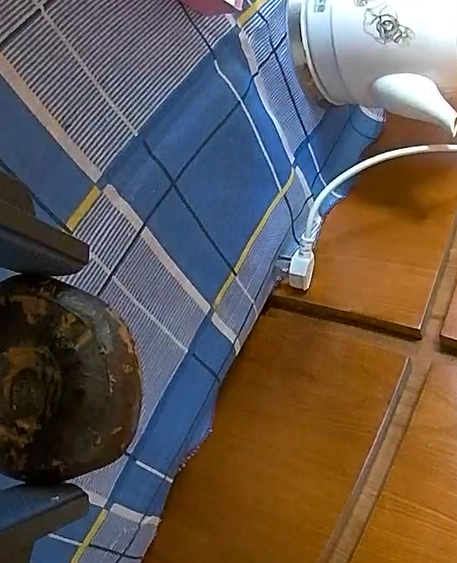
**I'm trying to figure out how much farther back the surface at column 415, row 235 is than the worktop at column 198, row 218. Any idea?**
10.4 centimetres.

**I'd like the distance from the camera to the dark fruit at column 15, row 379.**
10.8 centimetres.

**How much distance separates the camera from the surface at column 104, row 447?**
10.8 centimetres.

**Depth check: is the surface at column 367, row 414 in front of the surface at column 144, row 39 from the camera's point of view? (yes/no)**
No.

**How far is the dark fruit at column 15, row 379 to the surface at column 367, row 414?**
36.2 centimetres.

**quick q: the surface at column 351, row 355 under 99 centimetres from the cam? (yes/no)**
Yes.

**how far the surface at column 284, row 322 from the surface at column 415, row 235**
15.9 centimetres.

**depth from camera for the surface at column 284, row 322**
50.2 centimetres.

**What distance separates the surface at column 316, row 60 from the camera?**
44.9 centimetres.

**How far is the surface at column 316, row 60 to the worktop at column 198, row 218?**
19.7 centimetres.

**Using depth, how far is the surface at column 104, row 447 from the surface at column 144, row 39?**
28.4 centimetres.

